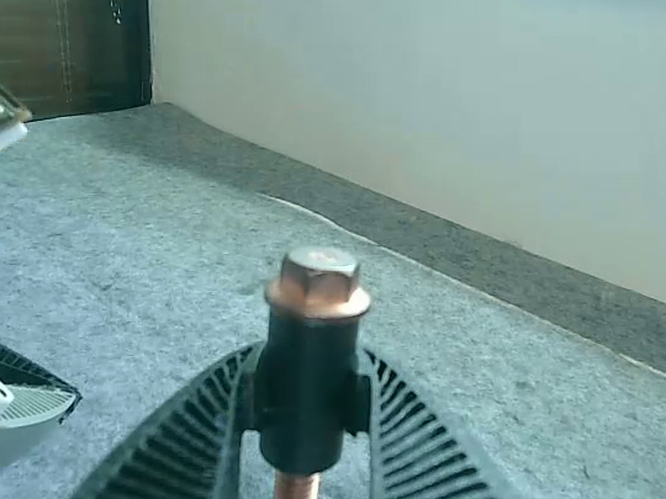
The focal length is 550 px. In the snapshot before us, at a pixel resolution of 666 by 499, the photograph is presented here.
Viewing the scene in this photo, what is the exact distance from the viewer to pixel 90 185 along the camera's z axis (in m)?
0.515

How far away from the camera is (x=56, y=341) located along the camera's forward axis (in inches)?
12.70

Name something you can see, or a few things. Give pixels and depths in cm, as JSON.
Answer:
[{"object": "black sleeve", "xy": [301, 412], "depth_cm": 11.5}]

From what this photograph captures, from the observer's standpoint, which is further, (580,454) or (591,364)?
(591,364)

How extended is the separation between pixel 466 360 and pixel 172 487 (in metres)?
0.285

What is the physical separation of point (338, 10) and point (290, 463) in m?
0.505

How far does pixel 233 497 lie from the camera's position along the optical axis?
0.298 ft

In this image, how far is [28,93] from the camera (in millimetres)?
655

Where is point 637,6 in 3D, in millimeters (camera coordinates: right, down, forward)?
(212, -170, 388)

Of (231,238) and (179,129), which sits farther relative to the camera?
(179,129)

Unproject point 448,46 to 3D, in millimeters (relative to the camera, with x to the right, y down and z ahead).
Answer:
(100, -176, 482)

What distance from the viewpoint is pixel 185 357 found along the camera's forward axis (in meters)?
0.321

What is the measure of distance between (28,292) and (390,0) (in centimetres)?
38.1

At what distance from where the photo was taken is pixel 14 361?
0.218m

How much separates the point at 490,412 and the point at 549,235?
22.0 centimetres

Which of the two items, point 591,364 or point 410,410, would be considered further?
point 591,364

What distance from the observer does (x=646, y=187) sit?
1.373 feet

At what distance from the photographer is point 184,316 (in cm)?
35.6
